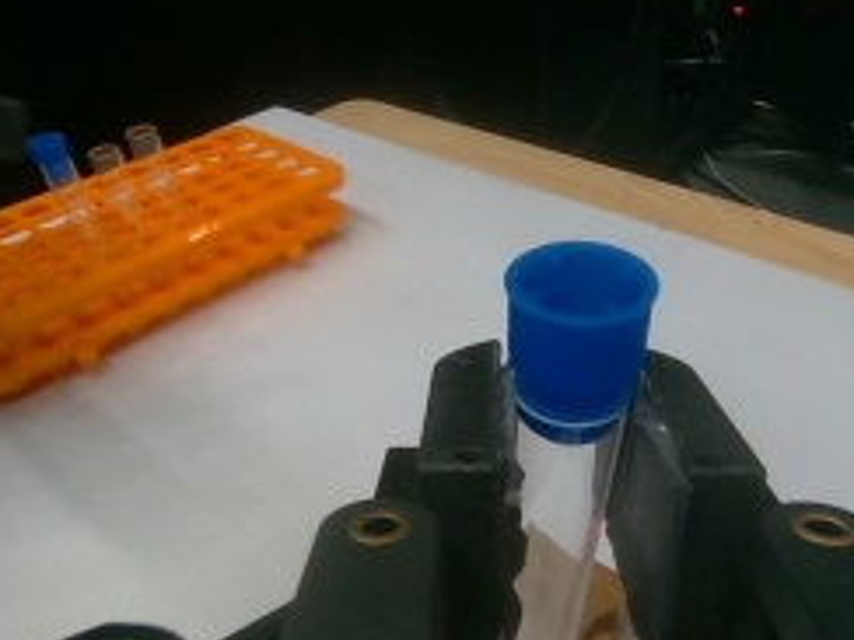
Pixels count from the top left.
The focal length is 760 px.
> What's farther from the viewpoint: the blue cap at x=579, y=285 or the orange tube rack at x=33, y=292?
the orange tube rack
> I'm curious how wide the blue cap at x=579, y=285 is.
around 1.3 centimetres
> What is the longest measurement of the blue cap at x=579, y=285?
around 2.0 centimetres
